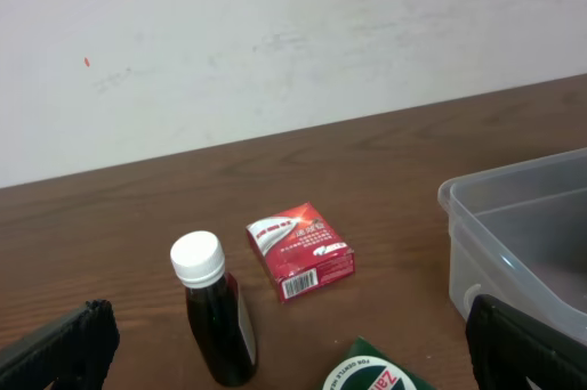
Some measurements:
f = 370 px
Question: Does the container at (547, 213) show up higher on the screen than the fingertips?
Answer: Yes.

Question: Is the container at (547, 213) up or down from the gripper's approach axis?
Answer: The gripper should go down.

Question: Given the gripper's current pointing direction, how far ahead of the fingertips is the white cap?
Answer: 4.3 in in the pointing direction.

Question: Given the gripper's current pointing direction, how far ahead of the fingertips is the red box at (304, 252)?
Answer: 7.4 in in the pointing direction.

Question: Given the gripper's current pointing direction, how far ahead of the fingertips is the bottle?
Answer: 3.9 in in the pointing direction.

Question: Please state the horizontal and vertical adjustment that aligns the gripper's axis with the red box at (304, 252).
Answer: It's 0.7 in to the right and 4.7 in down.

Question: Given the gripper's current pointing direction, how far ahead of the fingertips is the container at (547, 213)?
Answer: 6.7 in in the pointing direction.

